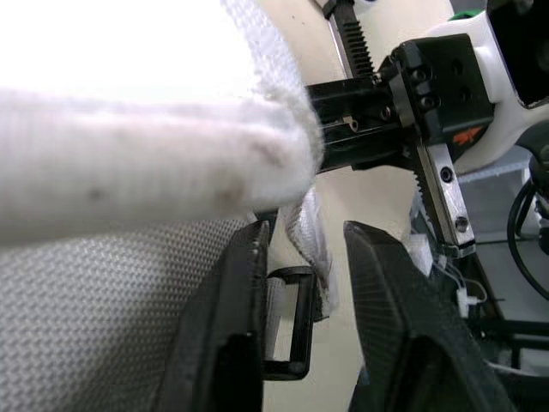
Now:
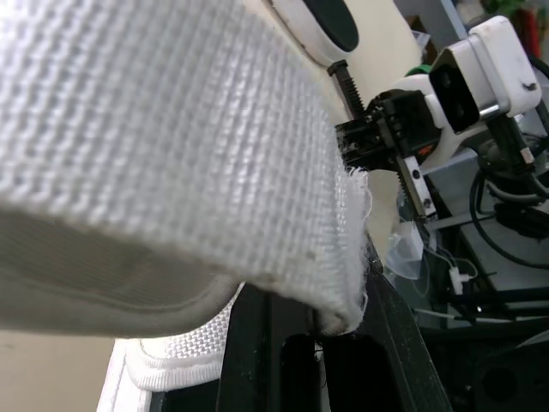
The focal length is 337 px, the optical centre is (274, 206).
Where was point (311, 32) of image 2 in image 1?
out of view
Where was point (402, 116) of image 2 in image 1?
[433, 71]
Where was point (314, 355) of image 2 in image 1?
moved
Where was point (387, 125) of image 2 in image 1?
[405, 87]
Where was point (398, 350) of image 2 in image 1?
on the gripper
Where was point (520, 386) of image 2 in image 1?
out of view
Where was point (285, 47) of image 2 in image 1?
out of view
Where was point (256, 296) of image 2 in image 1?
on the gripper
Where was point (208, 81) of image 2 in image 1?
out of view
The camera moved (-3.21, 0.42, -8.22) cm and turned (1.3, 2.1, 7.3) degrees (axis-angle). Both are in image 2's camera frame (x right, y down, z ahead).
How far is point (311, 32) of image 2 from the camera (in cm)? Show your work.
In image 1: out of view, so can't triangulate
Depth ≈ 30.0 cm
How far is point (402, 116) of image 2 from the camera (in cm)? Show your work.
In image 1: (433, 71)
Lens distortion: small
Without the rotation = (433, 71) rotated by (-1.3, -2.1, -7.3) degrees = (399, 64)
Parallax in y = 64 - 116 = -52 px
Pixels from centre = 64 - 206 = -142 px
Depth = (focal length * move down - pixels from centre * move ahead) / parallax = (337 * 0.42 - (-142) * (-8.22)) / (-52) = (141.54 - 1167.24) / (-52) = -1025.7 / (-52) = 19.7 cm
